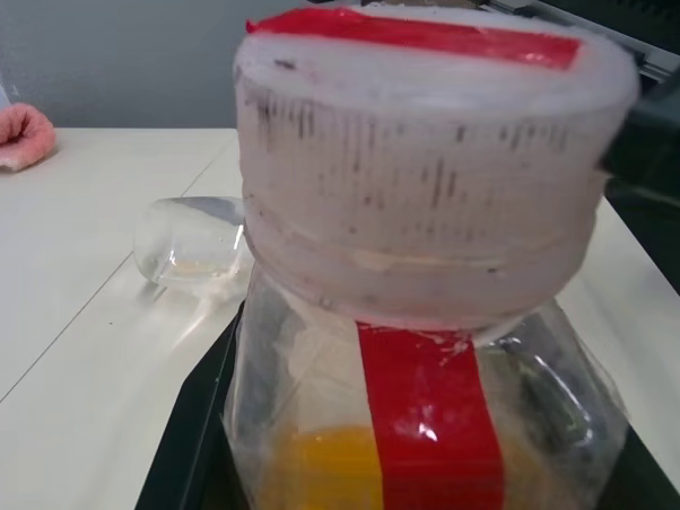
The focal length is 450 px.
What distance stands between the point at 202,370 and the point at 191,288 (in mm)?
244

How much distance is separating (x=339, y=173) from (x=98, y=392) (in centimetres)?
23.7

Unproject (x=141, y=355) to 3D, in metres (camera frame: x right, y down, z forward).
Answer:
(-0.119, 0.061, 0.264)

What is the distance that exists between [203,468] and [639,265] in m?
0.367

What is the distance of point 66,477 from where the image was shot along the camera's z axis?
7.99 inches

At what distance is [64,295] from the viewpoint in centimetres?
31.3

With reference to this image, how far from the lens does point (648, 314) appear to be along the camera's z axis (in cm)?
28.5

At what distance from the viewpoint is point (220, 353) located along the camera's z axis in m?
0.071

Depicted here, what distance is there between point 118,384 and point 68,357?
45mm

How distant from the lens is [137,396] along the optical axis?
24.0cm

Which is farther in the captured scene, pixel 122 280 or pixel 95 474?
pixel 122 280

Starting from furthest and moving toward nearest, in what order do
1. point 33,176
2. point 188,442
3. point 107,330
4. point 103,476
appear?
point 33,176, point 107,330, point 103,476, point 188,442

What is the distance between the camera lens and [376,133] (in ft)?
0.198

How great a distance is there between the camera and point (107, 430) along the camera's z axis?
0.223 m

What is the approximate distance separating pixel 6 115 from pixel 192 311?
445mm

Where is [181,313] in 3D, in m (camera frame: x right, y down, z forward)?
(-0.105, 0.039, 0.293)

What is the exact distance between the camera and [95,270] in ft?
1.103

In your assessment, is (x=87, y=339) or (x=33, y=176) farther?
(x=33, y=176)

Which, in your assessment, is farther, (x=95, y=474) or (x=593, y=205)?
(x=95, y=474)

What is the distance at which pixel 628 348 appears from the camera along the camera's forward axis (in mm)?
259

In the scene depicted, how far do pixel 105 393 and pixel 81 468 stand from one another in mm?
44

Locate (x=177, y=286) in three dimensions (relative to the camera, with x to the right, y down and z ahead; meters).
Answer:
(-0.108, 0.021, 0.296)

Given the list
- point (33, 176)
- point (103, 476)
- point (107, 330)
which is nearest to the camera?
point (103, 476)
